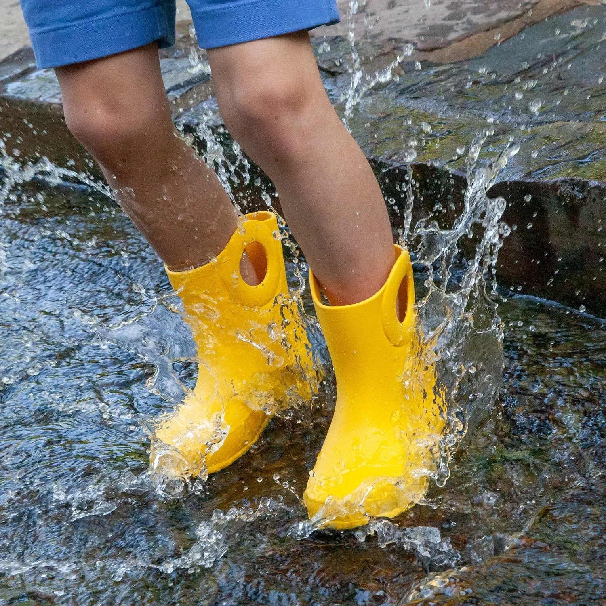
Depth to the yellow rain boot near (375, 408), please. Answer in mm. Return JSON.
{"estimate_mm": 917}
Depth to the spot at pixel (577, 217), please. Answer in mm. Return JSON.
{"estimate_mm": 1090}
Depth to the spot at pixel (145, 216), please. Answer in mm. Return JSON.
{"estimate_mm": 945}
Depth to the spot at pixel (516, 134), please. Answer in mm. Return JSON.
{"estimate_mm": 1232}
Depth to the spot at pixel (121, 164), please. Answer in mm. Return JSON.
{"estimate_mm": 906}
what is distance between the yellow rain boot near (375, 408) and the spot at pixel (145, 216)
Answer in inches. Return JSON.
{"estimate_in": 9.6}
